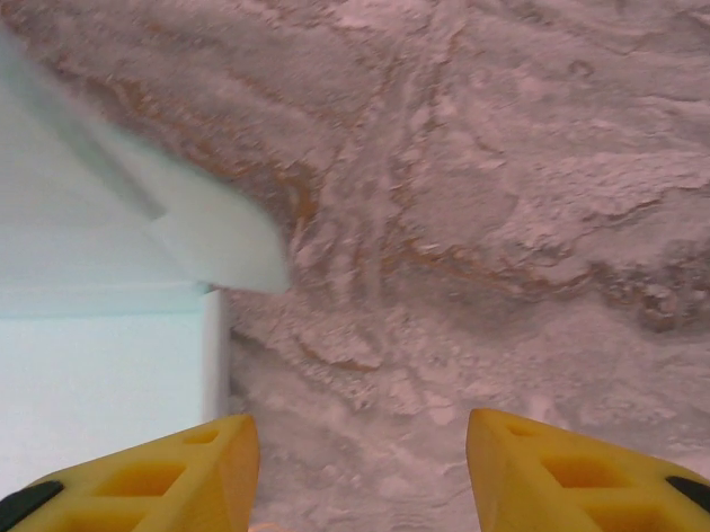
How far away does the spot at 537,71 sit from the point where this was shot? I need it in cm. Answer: 25 cm
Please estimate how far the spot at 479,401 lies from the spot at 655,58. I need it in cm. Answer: 23 cm
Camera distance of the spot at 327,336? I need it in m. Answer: 0.20 m
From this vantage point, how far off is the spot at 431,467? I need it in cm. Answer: 19 cm
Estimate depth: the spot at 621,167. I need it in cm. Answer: 24 cm
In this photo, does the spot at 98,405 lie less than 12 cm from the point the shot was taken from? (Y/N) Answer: N
